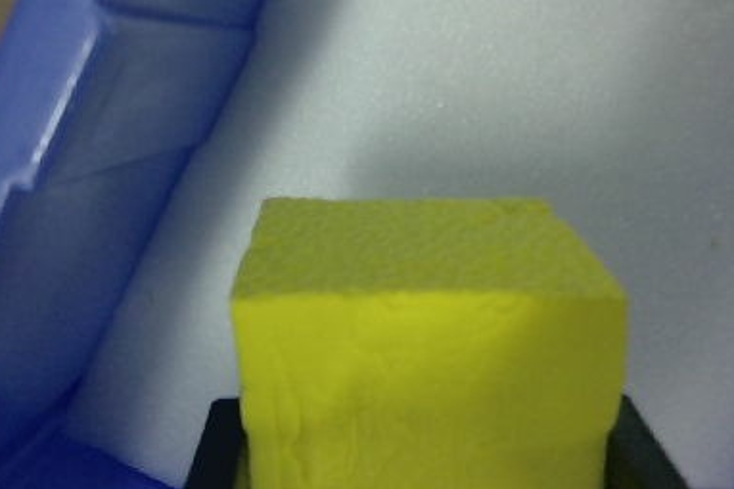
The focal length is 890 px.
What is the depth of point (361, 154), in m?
0.23
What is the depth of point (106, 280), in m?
0.22
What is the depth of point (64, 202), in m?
0.16
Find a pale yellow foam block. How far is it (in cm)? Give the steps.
Position in the image: (430, 344)
Edges: (242, 391), (619, 391)
Size in pixels = 619 − 242 = 377 px
Physical size ≈ 5.5 cm
Distance from the camera = focal length × physical size ÷ size in pixels = 890 × 5.5 ÷ 377 = 13.0 cm
